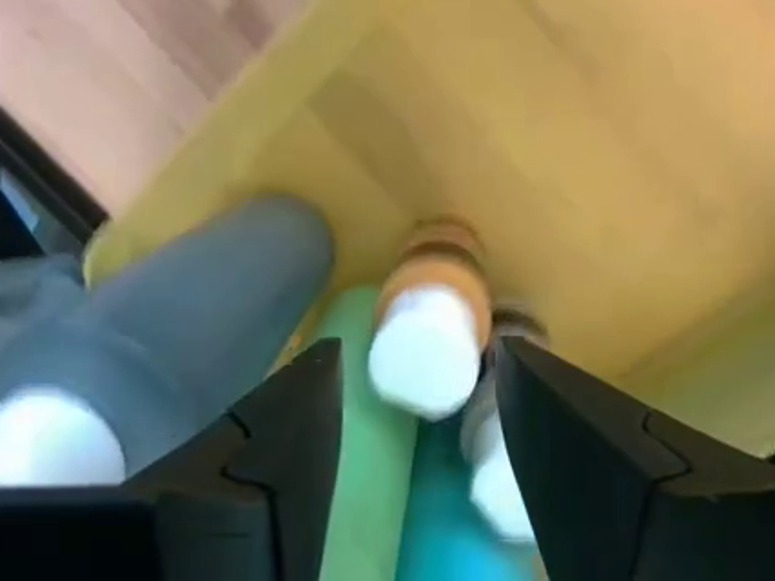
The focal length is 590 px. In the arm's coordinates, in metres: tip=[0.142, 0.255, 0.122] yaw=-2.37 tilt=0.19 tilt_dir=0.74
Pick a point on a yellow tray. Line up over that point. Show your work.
Yellow tray: at (596, 144)
Where the gripper would land: (457, 254)
Error right in the picture ~ 0.046 m
Error up in the picture ~ 0.023 m
Picture right, in the arm's axes = (cos(yaw), sin(yaw)) = (cos(-2.37), sin(-2.37)) = (-0.717, -0.697)
Picture up, in the arm's axes = (-sin(yaw), cos(yaw)) = (0.697, -0.717)
Move = error right * picture right + error up * picture up = 0.046 * (-0.717, -0.697) + 0.023 * (0.697, -0.717) = (-0.017, -0.049) m
Target = tip + move = (0.142, 0.255) + (-0.017, -0.049) = (0.125, 0.206) m
Length of the move = sqrt((-0.017)**2 + (-0.049)**2) = 0.052 m
Lined up already (within 0.02 m)? 0.052 >= 0.02, so no
